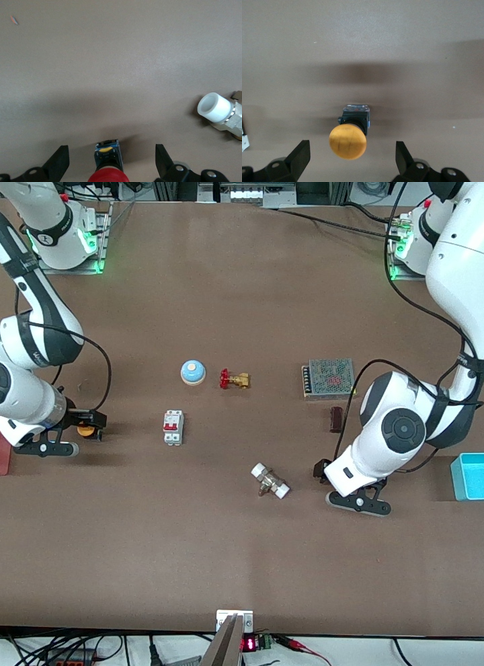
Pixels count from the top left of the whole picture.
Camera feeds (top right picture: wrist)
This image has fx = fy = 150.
> How much should the hand move in the plane perpendicular to the gripper's axis to point right at the yellow button at pixel <348, 142>? In centimeters, please.
Move 0.5 cm to the left and 1.2 cm up.
